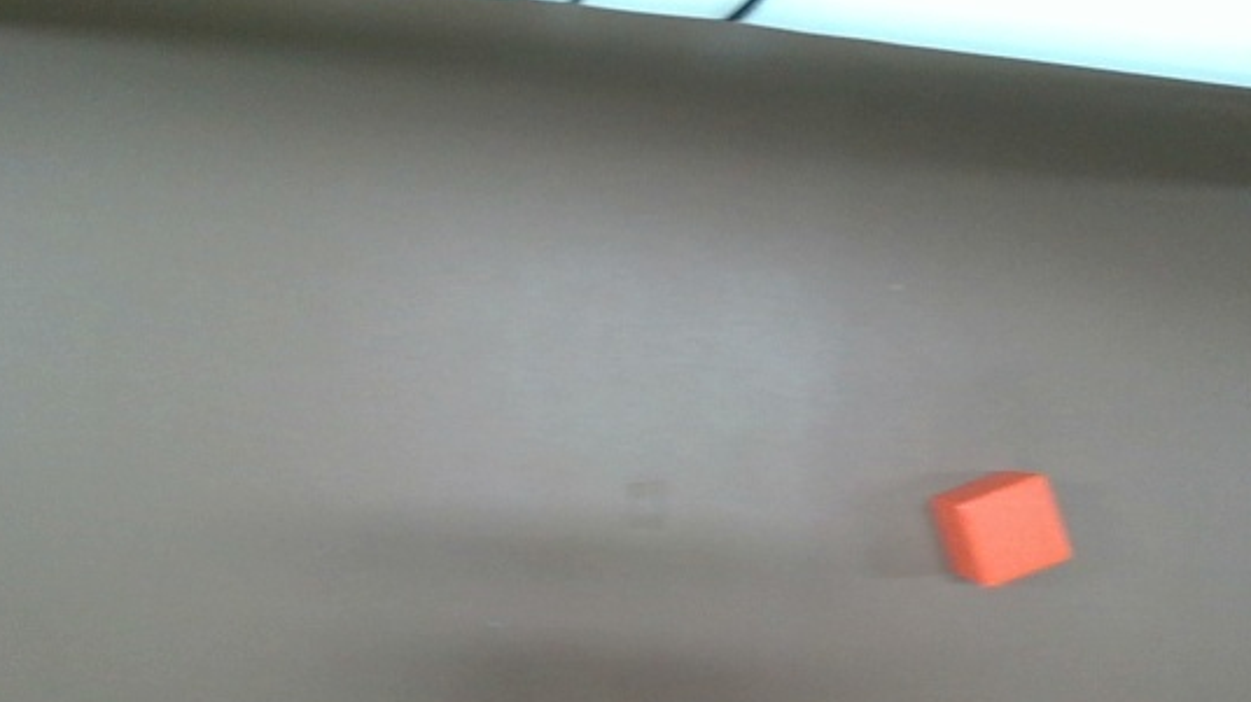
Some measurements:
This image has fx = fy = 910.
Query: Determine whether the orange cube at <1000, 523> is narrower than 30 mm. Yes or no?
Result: No
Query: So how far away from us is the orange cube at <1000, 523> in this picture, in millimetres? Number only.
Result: 491
